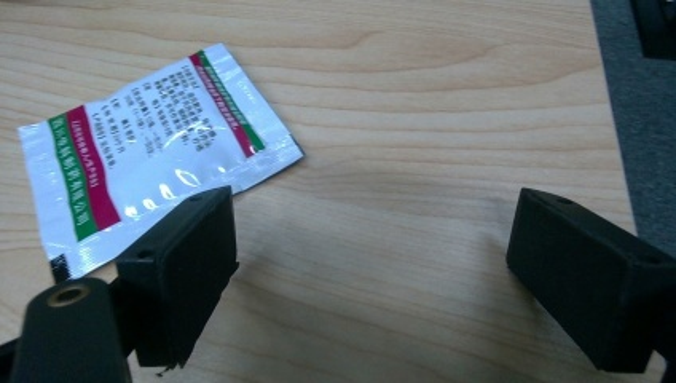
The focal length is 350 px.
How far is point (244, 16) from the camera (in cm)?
16.5
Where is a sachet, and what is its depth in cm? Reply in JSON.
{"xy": [150, 144], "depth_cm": 12.0}
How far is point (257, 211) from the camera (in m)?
0.12
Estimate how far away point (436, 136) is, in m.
0.12
